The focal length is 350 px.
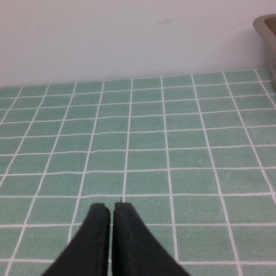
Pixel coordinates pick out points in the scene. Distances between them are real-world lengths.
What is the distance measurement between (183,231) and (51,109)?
286mm

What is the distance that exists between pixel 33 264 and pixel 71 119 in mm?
231

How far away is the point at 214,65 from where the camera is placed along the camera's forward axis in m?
0.571

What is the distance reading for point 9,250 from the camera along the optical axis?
0.304 m

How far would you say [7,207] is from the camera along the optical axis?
347 mm

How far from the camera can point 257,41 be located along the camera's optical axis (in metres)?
0.551

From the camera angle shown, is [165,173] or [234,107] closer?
[165,173]

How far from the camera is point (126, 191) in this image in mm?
361

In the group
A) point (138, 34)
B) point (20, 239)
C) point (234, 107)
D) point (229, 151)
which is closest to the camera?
point (20, 239)

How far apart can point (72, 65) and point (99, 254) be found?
51.1cm

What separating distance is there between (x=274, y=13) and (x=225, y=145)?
218 millimetres

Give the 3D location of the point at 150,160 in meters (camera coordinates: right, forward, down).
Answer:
(0.014, 0.398, 0.026)

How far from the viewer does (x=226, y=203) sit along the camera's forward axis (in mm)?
342

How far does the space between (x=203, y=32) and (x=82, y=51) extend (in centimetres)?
18.7

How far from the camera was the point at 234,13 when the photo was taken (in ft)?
1.716

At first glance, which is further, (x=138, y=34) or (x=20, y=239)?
(x=138, y=34)

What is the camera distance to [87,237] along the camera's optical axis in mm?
89

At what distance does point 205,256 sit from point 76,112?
28.4 centimetres

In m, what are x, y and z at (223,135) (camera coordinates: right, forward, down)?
(0.102, 0.432, -0.003)

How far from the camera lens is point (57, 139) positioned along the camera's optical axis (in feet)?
1.449

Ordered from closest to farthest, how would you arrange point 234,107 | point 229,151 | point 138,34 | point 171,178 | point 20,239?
point 20,239 → point 171,178 → point 229,151 → point 234,107 → point 138,34

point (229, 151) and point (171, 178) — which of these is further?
point (229, 151)

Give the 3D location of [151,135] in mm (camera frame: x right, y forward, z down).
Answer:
(16, 439, -3)
